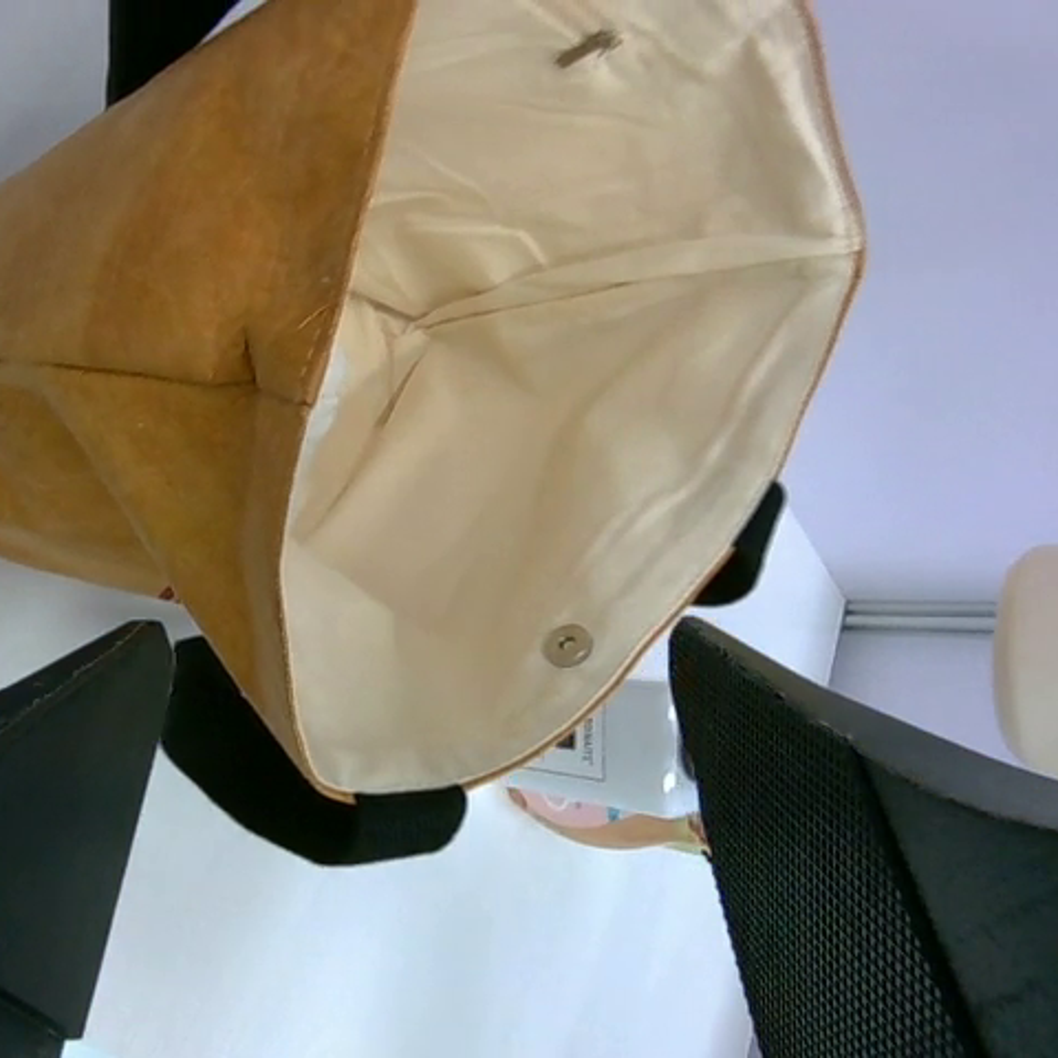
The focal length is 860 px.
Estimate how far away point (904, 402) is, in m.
0.78
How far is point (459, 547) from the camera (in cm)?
38.9
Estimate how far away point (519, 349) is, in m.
0.46
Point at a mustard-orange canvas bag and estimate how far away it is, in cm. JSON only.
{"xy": [87, 375], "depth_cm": 20.1}
